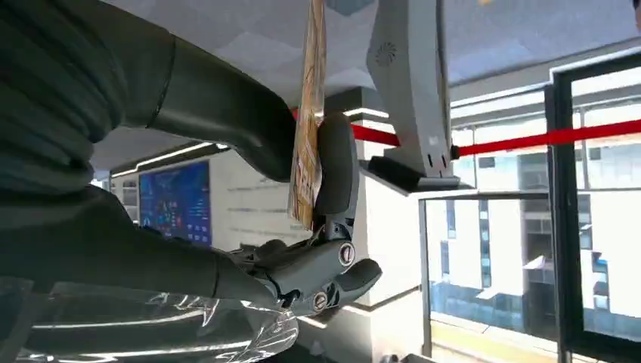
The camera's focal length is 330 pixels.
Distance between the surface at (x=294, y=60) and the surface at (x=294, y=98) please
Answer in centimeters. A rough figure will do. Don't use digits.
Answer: Ninety-three centimetres.
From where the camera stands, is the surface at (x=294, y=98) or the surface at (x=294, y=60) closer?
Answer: The surface at (x=294, y=60).
